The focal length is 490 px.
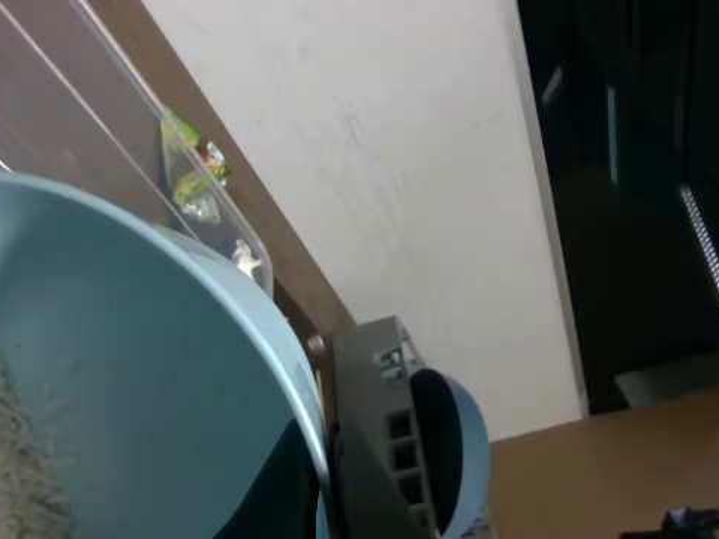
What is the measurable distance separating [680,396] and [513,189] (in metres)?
0.786

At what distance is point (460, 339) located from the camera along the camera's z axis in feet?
3.114

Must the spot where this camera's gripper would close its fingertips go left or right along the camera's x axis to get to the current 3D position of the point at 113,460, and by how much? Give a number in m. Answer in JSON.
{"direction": "left", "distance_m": 0.059}

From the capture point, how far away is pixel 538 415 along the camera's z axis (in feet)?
3.853

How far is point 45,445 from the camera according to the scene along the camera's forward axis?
12.5cm

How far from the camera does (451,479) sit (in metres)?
0.516

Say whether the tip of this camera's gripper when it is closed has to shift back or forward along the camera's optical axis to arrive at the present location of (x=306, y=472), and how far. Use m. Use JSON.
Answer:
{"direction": "back", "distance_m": 0.023}

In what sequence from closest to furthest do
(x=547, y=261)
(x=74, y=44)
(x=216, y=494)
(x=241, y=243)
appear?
(x=216, y=494) → (x=74, y=44) → (x=241, y=243) → (x=547, y=261)

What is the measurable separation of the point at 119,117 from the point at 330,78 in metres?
0.363

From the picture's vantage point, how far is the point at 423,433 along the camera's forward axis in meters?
0.578

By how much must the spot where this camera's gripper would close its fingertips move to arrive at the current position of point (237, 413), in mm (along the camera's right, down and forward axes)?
(-22, 2, 23)

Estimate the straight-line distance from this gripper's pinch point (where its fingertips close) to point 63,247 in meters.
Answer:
0.074

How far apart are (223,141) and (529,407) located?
0.923 metres

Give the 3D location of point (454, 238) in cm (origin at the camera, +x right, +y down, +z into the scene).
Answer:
(14.8, -4.8, 77.8)

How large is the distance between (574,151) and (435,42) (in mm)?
288

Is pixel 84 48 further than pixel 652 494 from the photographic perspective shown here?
No

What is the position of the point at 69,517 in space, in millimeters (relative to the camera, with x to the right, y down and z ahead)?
(-78, 67, 125)

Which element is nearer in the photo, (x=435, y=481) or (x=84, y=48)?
(x=84, y=48)

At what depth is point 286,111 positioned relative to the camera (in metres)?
0.604

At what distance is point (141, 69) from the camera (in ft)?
1.489

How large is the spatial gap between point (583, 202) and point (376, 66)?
0.417 meters

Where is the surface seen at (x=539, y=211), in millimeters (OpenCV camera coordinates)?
(275, -88, 768)

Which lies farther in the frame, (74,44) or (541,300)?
(541,300)

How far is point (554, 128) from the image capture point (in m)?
0.697

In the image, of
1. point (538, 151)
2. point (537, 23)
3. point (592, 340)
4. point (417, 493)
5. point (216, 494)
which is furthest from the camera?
point (592, 340)

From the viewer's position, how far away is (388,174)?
2.243 feet

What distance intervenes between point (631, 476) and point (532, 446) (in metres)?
0.204
